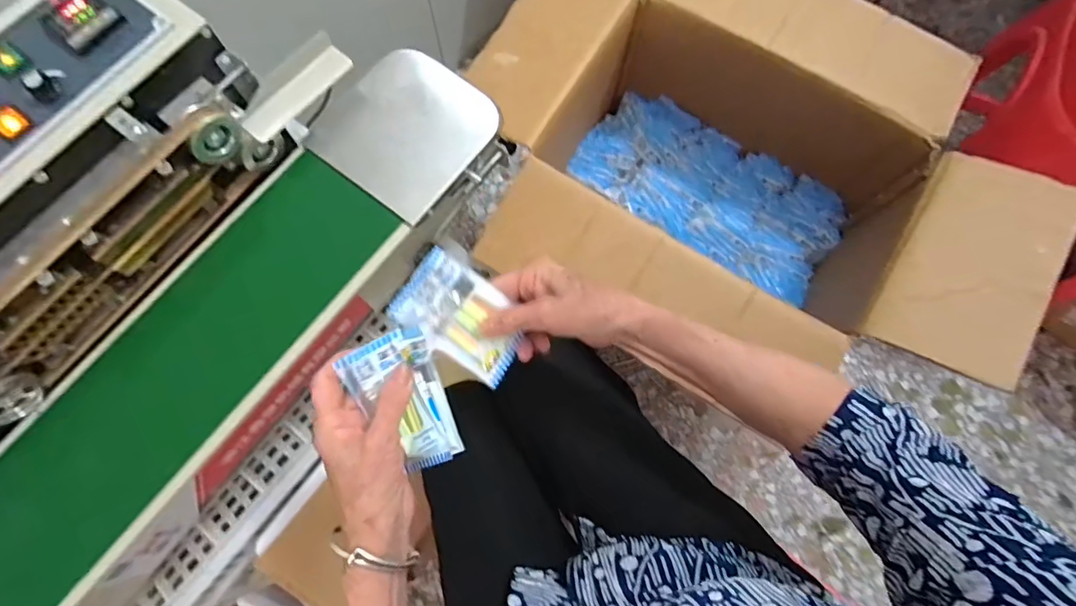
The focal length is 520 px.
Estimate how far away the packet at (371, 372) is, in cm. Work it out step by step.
Endpoints: (372, 340), (435, 466)
True size ≈ 10.3 cm
Size in pixels = √((435 - 372)² + (466 - 340)²) = 141 px
Distance from the camera = focal length × true size / size in pixels = 520 × 10.3 / 141 = 38.0 cm
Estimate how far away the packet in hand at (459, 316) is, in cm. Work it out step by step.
Endpoints: (406, 282), (517, 356)
True size ≈ 10.3 cm
Size in pixels = √((517 - 406)² + (356 - 282)²) = 133 px
Distance from the camera = focal length × true size / size in pixels = 520 × 10.3 / 133 = 40.3 cm
